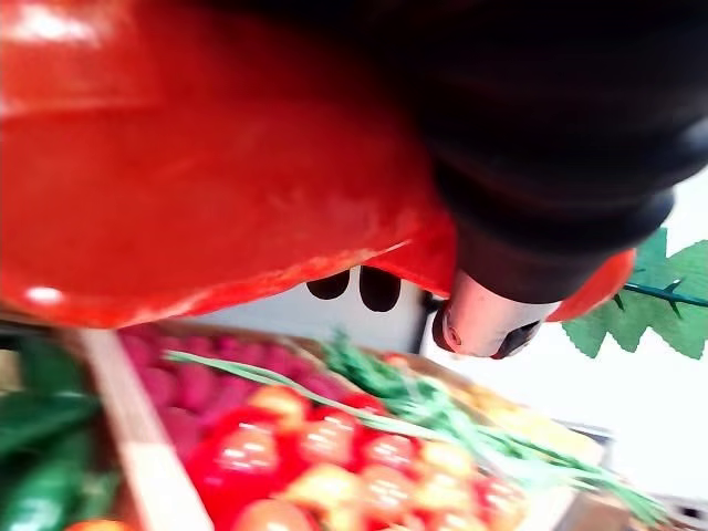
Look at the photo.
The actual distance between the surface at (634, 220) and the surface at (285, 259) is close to 6.8 centimetres.
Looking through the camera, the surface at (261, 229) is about 6.3 centimetres away.
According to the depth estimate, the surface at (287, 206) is 6.4 centimetres from the camera.
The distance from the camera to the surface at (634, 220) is 6.4 centimetres.
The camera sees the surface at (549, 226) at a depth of 6.7 centimetres.
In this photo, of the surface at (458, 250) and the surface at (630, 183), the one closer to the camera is the surface at (630, 183).
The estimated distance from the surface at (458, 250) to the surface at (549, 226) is 2.4 centimetres.
